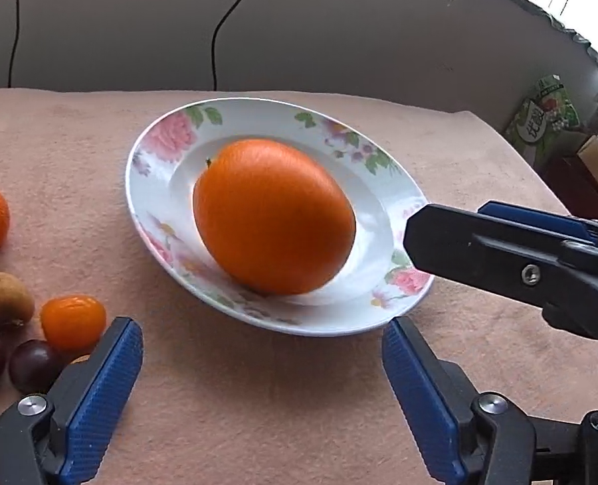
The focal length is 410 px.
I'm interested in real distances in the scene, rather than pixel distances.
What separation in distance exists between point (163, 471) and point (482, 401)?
116 millimetres

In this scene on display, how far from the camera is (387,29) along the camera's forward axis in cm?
51.1

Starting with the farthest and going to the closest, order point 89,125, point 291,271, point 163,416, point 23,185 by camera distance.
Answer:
point 89,125 → point 23,185 → point 291,271 → point 163,416

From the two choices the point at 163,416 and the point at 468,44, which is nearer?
the point at 163,416

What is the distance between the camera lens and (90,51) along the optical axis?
366 mm

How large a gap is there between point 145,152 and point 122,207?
3.4cm

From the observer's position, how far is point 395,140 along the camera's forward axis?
363 millimetres

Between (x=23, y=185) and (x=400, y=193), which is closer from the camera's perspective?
(x=23, y=185)

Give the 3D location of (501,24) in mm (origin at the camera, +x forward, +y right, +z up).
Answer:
(581, 369, 374)

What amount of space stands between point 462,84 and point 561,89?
284mm

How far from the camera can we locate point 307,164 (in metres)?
0.177

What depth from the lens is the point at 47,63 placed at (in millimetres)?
350

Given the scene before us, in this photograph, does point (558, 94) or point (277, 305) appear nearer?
point (277, 305)

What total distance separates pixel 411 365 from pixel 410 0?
0.553 metres

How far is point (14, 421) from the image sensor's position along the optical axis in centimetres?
6.2

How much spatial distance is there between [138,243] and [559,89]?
0.893m

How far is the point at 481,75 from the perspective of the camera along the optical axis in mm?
661

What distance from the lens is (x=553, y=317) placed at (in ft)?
0.278

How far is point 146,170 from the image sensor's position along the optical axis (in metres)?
0.198

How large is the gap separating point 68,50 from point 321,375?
0.407 m

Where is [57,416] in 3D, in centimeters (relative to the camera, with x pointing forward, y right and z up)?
(6.7, -4.8, -3.7)

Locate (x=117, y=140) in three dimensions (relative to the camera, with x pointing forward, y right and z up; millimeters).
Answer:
(245, -120, 67)

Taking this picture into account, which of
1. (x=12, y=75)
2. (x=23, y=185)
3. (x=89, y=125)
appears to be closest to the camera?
(x=23, y=185)
